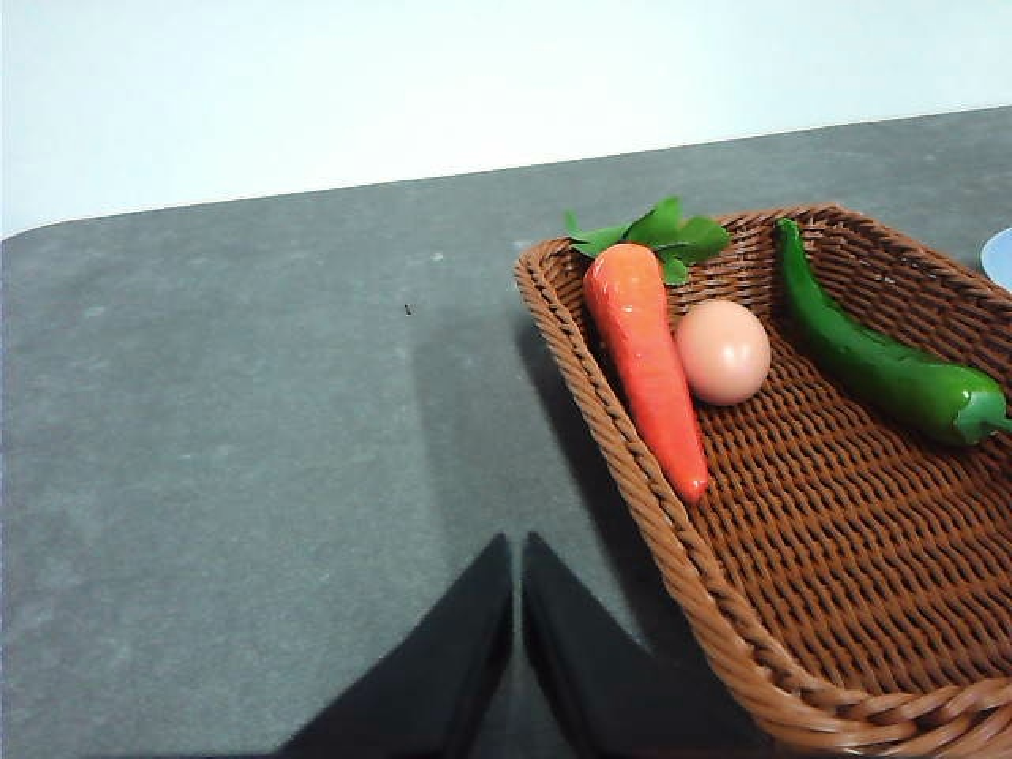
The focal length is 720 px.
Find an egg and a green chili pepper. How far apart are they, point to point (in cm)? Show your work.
Egg: at (725, 350), depth ≈ 32.3 cm
Green chili pepper: at (876, 356), depth ≈ 32.6 cm
Gap across the image ≈ 6.9 cm
Depth gap = 32.6 - 32.3 = 0.3 cm
Total distance = √(gap across the image² + depth gap²) = √(6.9² + 0.3²) = 6.9 cm
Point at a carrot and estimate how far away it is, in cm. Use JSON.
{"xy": [645, 356], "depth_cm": 31.9}
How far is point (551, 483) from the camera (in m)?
0.324
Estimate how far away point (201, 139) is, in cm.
65.8
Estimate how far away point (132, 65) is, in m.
0.613
